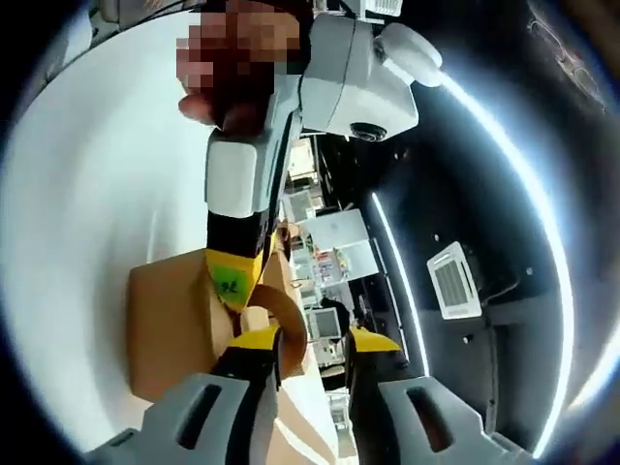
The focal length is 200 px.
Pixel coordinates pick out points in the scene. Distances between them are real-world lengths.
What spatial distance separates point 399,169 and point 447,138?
128.4 cm

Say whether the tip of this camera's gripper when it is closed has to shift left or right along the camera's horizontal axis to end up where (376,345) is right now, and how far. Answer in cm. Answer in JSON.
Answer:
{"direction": "right", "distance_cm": 1.8}

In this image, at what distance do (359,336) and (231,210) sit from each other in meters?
0.086

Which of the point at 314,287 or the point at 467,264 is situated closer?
the point at 467,264

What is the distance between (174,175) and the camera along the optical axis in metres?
0.193

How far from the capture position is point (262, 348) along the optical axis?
80 mm

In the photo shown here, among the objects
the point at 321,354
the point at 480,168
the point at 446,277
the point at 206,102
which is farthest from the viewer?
the point at 321,354

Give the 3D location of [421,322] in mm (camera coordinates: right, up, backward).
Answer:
(1999, -1642, -3163)

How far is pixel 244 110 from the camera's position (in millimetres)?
66

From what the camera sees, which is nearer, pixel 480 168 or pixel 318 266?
pixel 480 168

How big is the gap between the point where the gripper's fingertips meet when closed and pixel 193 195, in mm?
227

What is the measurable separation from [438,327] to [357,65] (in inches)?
142.64

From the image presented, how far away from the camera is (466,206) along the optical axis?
1.828 metres

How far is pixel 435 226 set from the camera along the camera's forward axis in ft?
8.194

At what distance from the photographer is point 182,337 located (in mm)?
80

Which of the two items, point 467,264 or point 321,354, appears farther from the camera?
point 321,354

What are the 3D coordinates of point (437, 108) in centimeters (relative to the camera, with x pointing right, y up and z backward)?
(147.7, 151.1, -177.4)

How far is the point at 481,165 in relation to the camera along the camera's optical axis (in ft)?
4.721

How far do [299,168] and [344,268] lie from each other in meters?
2.932

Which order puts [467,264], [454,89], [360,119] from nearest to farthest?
[360,119] < [454,89] < [467,264]

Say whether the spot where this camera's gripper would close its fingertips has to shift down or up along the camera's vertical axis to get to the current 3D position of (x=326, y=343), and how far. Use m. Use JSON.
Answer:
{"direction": "down", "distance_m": 1.546}

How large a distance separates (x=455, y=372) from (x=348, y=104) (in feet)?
12.147

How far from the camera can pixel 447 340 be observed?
237.4cm

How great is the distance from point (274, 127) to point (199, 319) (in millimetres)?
96

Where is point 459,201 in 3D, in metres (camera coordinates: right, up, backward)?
(1.690, 0.381, -1.918)

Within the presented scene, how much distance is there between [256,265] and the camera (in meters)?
0.095

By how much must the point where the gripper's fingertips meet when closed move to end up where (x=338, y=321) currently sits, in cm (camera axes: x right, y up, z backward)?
(31.1, -110.2, -239.4)
